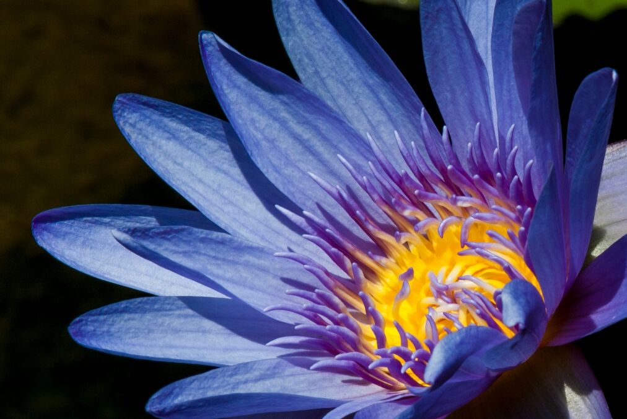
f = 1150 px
The real width of the orange-yellow pistil disc near column 414, row 261 is roughly 4.2 centimeters.
The image puts the orange-yellow pistil disc near column 414, row 261 at a depth of 20.2 centimeters.
